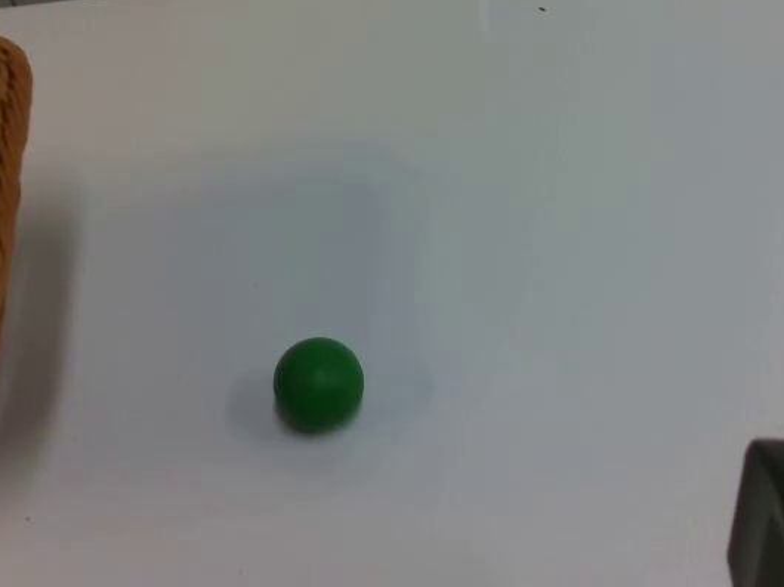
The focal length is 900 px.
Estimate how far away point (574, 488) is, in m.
0.416
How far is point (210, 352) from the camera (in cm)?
48.2
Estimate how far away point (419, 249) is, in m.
0.521
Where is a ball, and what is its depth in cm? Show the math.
Location: (318, 385)
Edge pixels: (319, 337), (319, 433)
Apparent size = 433 - 337 = 96 px
True size ≈ 4.6 cm
Distance = focal length × true size / apparent size = 900 × 4.6 / 96 = 43.1 cm
